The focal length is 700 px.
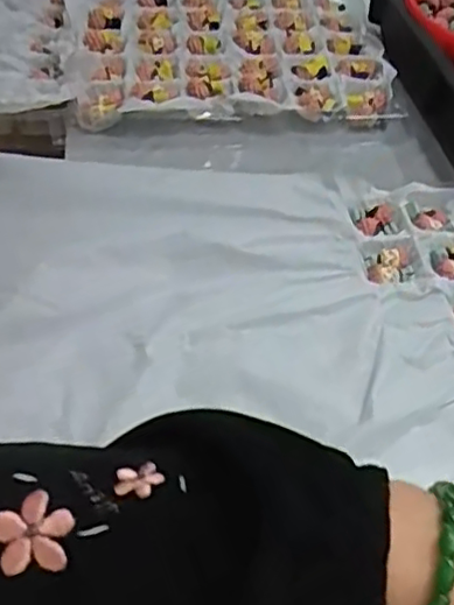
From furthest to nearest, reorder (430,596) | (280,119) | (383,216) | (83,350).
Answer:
(280,119) → (383,216) → (83,350) → (430,596)

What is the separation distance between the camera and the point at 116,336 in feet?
1.35

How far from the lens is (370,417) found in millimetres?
363

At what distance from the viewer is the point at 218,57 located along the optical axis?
0.66m

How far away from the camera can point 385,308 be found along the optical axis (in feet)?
1.42

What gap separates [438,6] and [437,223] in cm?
30.1

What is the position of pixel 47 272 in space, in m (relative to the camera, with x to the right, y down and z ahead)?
(-0.106, -0.018, 0.429)

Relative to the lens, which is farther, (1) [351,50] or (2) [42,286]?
(1) [351,50]

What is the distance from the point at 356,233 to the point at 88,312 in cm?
19.2

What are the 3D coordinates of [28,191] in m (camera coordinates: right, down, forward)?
(-0.135, -0.076, 0.497)

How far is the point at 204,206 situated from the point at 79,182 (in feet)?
0.30

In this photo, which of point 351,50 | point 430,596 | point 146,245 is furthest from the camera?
point 351,50

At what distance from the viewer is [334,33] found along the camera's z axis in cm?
69.4

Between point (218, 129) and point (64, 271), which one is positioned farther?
point (218, 129)

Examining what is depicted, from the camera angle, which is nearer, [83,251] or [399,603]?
[399,603]

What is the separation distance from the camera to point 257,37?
0.69m

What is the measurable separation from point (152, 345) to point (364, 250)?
16.6 centimetres

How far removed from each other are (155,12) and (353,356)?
0.46 meters

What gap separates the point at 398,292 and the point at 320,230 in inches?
2.80

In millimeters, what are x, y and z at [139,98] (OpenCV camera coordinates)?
(-73, -171, 598)

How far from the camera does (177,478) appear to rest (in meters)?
0.22

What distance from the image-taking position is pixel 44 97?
58.5 cm

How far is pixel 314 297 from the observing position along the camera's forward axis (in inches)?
17.19
